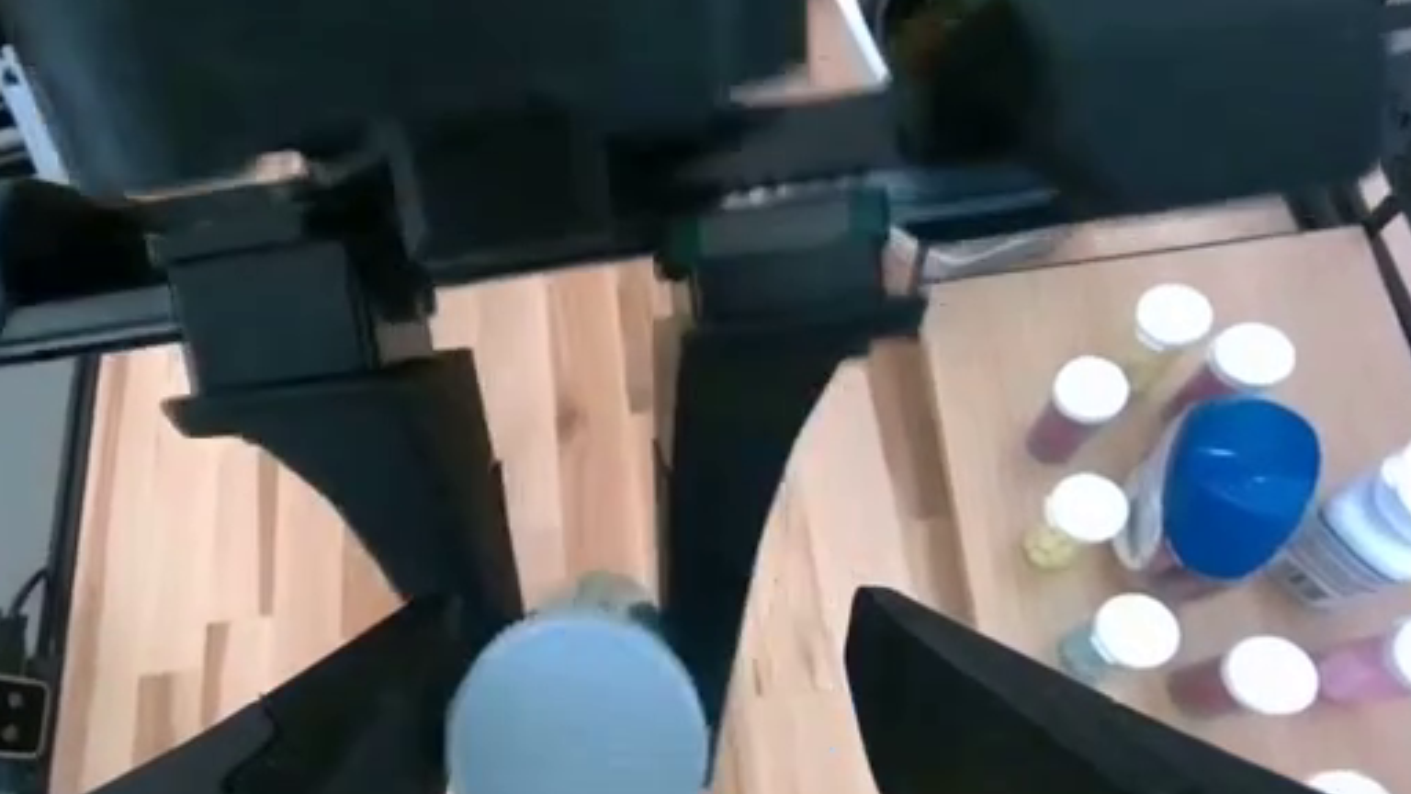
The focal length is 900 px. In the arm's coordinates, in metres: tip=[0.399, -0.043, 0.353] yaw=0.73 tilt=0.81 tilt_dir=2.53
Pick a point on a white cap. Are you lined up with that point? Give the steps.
White cap: at (1266, 668)
Going straight down, the gripper lands at: (680, 654)
Error right in the picture ≈ 0.176 m
Error up in the picture ≈ 0.039 m
Picture right, in the arm's axes = (cos(yaw), sin(yaw)) = (cos(0.73), sin(0.73)) = (0.745, 0.667)
Picture up, in the arm's axes = (-sin(yaw), cos(yaw)) = (-0.667, 0.745)
Move = error right × picture right + error up × picture up = 0.176 × (0.745, 0.667) + 0.039 × (-0.667, 0.745) = (0.105, 0.146) m
New position = tip + move = (0.399, -0.043) + (0.105, 0.146) = (0.504, 0.103) m
Distance to move = √(0.105² + 0.146²) = 0.180 m
Lined up (within 0.02 m)? 0.180 ≥ 0.02, so no
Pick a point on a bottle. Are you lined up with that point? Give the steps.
Bottle: at (1131, 635)
Going straight down, the gripper lands at: (680, 654)
Error right in the picture ≈ 0.136 m
Error up in the picture ≈ 0.053 m
Picture right, in the arm's axes = (cos(yaw), sin(yaw)) = (cos(0.73), sin(0.73)) = (0.745, 0.667)
Picture up, in the arm's axes = (-sin(yaw), cos(yaw)) = (-0.667, 0.745)
Move = error right × picture right + error up × picture up = 0.136 × (0.745, 0.667) + 0.053 × (-0.667, 0.745) = (0.066, 0.130) m
New position = tip + move = (0.399, -0.043) + (0.066, 0.130) = (0.465, 0.087) m
Distance to move = √(0.066² + 0.130²) = 0.146 m
Lined up (within 0.02 m)? 0.146 ≥ 0.02, so no
